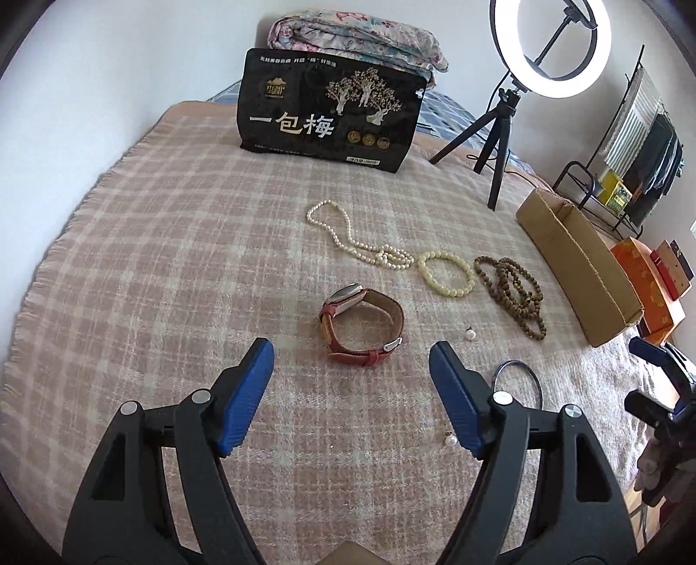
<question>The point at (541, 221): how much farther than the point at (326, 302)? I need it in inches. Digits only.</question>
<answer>5.3</answer>
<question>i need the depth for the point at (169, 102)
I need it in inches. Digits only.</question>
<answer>13.9</answer>
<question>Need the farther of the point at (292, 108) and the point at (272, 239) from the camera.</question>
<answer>point at (292, 108)</answer>
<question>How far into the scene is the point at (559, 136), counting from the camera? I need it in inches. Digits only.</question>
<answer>55.6</answer>
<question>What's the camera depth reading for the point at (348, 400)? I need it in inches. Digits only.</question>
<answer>6.4</answer>
